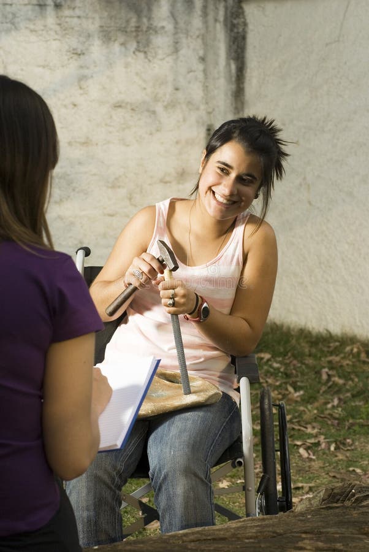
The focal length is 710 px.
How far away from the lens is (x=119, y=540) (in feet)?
7.16

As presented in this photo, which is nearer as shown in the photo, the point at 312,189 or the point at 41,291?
the point at 41,291

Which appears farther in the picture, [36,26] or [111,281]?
[36,26]

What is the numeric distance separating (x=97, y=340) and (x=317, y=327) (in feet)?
11.5

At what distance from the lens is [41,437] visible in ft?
4.24

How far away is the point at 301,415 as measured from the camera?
16.2ft

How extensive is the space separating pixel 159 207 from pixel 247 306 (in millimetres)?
546

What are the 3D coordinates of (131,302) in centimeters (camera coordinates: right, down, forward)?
(-21, 10, 278)

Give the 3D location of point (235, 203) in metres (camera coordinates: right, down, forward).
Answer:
(0.20, -0.28, 2.73)

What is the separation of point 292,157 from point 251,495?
4080 millimetres

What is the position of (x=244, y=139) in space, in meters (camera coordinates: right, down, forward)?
(0.23, -0.52, 2.71)

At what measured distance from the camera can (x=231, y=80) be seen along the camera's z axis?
6.30m

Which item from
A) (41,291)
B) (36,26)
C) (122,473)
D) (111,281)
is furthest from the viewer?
(36,26)

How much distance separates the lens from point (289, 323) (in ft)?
20.5

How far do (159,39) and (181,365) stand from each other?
4.33 m

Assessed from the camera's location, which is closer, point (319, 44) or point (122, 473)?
point (122, 473)

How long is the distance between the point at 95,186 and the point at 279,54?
1930 mm

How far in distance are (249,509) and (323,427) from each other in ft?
7.97

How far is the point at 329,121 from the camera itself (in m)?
5.76

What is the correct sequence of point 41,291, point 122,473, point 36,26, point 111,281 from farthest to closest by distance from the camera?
point 36,26, point 111,281, point 122,473, point 41,291

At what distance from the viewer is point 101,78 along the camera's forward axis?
5.93 m

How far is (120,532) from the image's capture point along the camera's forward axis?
7.22 ft

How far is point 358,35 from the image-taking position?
5.50m
